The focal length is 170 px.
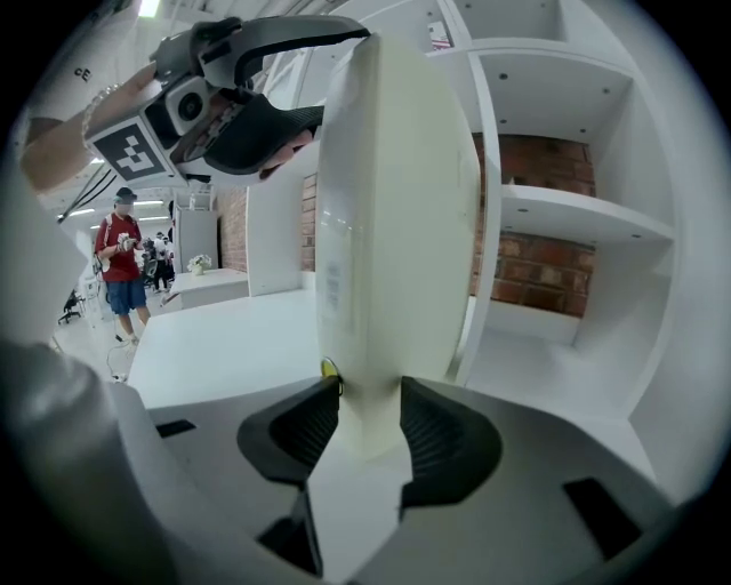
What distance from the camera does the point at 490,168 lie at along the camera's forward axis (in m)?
0.143

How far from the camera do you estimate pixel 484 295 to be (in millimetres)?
174

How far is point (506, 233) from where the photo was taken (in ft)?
1.160

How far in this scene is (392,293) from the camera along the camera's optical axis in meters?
0.099

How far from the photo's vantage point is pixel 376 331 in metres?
0.097

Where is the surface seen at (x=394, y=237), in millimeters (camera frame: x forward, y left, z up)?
(94, -14, 32)

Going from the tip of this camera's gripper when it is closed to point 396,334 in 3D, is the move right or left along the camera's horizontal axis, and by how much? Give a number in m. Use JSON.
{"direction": "right", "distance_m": 0.024}

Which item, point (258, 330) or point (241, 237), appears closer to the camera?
point (258, 330)

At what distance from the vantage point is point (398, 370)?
0.359 feet

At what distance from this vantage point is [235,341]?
286 mm

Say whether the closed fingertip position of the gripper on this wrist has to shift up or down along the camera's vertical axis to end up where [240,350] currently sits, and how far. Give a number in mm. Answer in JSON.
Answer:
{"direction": "down", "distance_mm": 50}

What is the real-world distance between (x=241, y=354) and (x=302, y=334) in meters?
0.125

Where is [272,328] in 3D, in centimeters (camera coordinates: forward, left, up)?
(35.3, 21.7, -8.0)

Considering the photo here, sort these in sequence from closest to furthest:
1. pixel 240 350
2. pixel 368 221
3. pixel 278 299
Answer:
pixel 368 221, pixel 240 350, pixel 278 299

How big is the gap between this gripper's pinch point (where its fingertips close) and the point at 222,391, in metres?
0.206

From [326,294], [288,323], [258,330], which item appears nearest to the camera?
[326,294]

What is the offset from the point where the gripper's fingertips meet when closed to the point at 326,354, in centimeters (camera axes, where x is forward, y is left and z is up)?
(0.5, 2.2, 1.1)

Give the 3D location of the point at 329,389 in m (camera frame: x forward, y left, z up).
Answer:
(0.095, 0.024, -0.058)

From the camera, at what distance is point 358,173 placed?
3.14 inches

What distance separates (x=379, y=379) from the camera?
0.103 meters

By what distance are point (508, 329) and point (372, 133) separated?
17.81 inches

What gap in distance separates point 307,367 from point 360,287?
208 mm

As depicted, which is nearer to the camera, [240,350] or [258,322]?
[240,350]

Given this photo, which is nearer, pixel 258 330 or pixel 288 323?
pixel 258 330

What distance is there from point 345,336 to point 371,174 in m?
0.091

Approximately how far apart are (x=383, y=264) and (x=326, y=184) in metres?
0.061

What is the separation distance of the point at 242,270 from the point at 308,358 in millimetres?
1638
